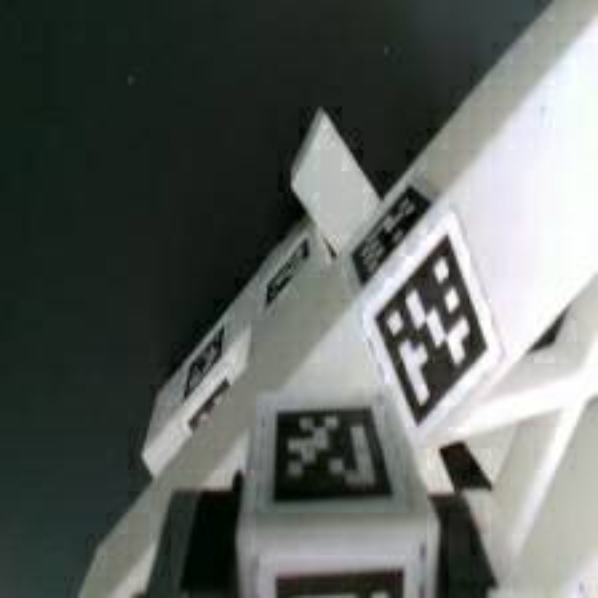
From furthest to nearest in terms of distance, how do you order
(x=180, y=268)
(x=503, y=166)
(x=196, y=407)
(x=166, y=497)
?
(x=180, y=268) → (x=196, y=407) → (x=166, y=497) → (x=503, y=166)

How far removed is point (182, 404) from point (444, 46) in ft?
0.47

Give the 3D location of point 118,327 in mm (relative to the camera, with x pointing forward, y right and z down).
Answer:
(203, -88, 9)

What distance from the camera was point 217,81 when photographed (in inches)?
7.34

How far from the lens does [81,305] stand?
201 millimetres

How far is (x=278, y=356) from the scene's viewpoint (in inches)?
4.57

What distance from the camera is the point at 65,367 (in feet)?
0.67

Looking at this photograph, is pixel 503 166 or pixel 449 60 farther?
pixel 449 60

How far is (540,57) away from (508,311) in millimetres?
36

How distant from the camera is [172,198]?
19.4 cm

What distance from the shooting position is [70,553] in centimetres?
22.1

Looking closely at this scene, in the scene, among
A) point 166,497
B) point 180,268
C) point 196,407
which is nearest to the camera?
point 166,497

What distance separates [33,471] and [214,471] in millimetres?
159

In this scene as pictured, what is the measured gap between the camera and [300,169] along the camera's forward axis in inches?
6.47

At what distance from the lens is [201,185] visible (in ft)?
0.64

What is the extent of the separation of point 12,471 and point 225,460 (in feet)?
0.56

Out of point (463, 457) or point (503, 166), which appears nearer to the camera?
point (503, 166)

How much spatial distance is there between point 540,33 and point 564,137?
2.5 cm

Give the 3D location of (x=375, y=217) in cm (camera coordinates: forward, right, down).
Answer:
(12.6, 2.2, -1.3)

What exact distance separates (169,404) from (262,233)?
0.06m

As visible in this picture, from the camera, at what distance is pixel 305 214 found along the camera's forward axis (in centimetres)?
19.2

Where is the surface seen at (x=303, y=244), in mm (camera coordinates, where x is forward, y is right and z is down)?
(170, 0, -11)

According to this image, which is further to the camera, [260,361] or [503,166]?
[260,361]
